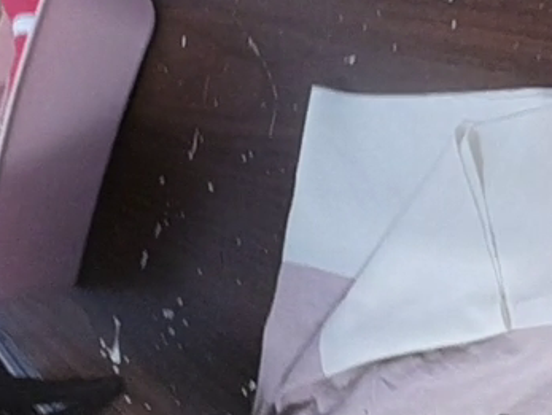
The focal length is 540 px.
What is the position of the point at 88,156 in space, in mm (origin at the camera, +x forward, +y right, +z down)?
(329, -119, -30)

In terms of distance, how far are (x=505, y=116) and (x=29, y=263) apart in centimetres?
29.6

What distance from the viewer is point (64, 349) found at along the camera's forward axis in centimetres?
39.9

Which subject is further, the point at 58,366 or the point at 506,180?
the point at 58,366

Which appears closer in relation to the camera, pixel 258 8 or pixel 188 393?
pixel 258 8

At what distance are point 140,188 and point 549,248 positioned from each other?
9.35 inches

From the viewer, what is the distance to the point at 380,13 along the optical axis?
213 mm

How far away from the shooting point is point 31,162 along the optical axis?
0.30 m

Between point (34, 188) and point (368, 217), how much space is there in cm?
20.6

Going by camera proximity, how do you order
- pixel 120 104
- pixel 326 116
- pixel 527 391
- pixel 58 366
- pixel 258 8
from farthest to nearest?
pixel 58 366 → pixel 120 104 → pixel 258 8 → pixel 326 116 → pixel 527 391

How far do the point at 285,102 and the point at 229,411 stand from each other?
0.521ft

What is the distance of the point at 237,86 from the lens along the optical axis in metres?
0.27

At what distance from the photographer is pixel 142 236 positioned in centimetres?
32.2

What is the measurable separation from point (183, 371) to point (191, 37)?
188 millimetres

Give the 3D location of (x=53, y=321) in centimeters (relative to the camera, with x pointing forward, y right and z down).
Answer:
(41.2, -18.2, 9.4)

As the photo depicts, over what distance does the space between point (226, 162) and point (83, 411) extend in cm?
14.1

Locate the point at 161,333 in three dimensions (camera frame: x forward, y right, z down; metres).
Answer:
(0.309, -0.068, 0.074)

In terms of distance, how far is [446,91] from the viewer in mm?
193

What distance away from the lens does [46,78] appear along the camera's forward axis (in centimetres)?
27.9

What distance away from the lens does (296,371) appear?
23.3 centimetres

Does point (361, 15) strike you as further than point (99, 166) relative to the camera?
No

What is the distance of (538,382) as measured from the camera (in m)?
0.17

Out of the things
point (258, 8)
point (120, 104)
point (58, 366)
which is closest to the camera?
point (258, 8)
